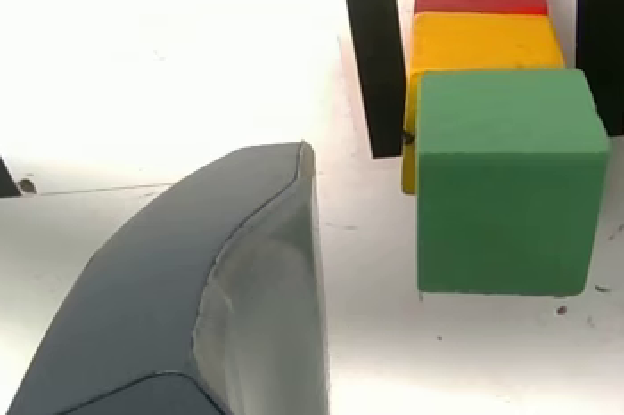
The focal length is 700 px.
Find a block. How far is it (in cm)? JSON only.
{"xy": [510, 141], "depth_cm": 14.1}
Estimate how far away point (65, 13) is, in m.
0.271
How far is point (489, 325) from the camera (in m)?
0.336
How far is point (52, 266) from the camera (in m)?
0.356
